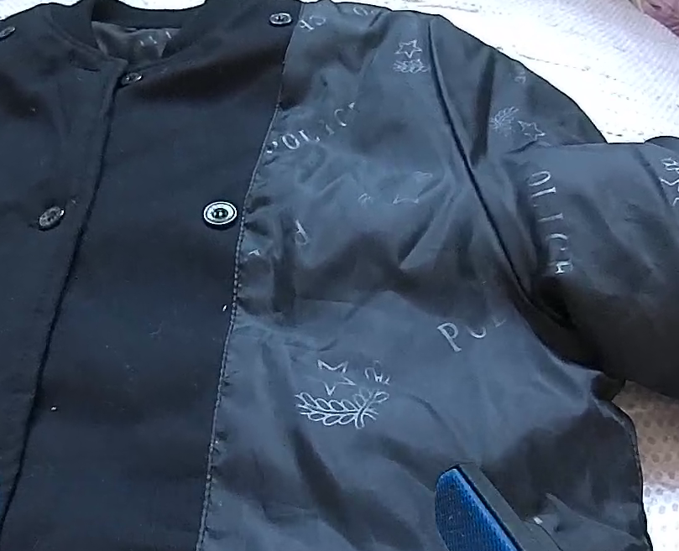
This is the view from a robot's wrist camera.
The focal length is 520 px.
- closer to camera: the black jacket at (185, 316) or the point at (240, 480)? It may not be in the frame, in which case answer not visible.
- the point at (240, 480)
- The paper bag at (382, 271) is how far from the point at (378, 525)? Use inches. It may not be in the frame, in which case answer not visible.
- not visible
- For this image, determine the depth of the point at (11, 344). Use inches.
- 6.7 inches
